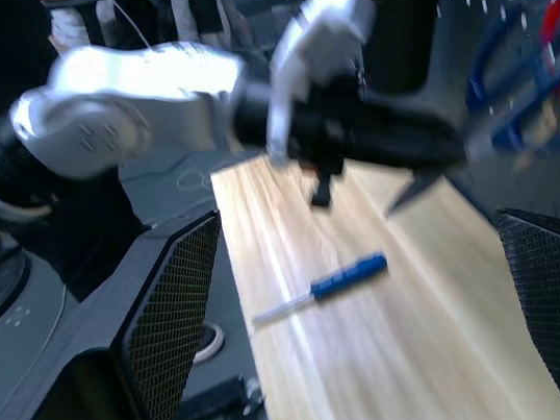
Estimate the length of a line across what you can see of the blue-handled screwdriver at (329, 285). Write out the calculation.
Actual size ≈ 15.0 cm
Edges: (253, 321), (385, 259)
Size in pixels = √((385 − 253)² + (321 − 259)²) = 146 px
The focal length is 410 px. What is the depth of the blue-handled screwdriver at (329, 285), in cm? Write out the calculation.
Depth = focal length × actual size / size in pixels = 410 × 15.0 / 146 = 42.1 cm
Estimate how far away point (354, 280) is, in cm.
43.0
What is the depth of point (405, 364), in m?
0.356
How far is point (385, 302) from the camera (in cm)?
40.8
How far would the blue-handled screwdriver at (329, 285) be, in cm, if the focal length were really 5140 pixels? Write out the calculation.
Depth = focal length × actual size / size in pixels = 5140 × 15.0 / 146 = 528.1 cm
